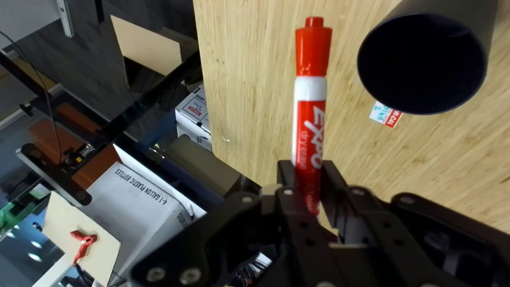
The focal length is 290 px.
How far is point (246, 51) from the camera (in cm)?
48.7
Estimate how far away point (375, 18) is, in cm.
33.2
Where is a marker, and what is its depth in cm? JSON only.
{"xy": [312, 35], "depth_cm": 13.3}
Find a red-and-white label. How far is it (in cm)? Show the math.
Location: (310, 109)
Edge pixels: (295, 156), (322, 157)
Span in the image = sqrt((322 - 295)**2 + (157 - 156)**2) = 27 px
Actual span ~ 1.4 cm
Depth = focal length * actual span / span in the image = 290 * 1.4 / 27 = 15.0 cm
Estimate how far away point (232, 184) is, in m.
1.02
